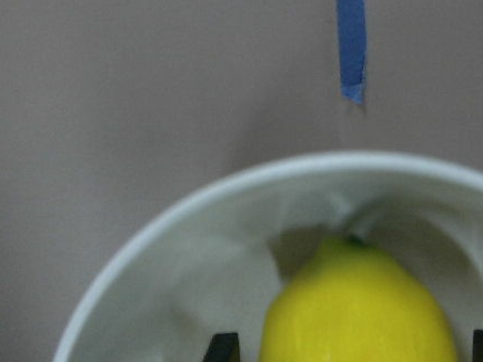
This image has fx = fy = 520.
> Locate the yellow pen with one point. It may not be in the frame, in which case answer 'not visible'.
not visible
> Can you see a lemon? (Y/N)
Y.
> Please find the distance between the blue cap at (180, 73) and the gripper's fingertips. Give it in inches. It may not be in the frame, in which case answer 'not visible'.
not visible
